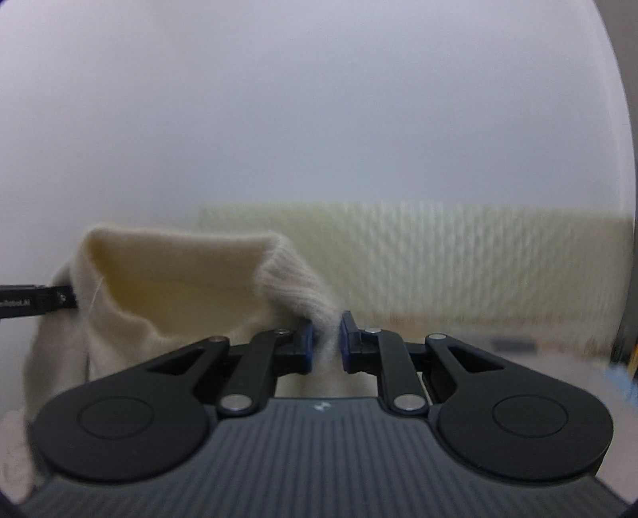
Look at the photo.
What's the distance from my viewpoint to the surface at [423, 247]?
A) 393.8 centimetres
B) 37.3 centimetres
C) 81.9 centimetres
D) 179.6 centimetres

C)

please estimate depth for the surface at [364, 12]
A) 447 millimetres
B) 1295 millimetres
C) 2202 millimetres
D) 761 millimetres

D)

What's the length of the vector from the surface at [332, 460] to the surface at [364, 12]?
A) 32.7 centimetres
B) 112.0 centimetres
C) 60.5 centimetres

B)

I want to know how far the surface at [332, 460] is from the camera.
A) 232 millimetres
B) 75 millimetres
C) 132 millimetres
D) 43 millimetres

D)

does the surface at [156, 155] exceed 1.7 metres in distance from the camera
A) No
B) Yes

A)

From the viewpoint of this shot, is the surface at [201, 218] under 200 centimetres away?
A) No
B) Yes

B)

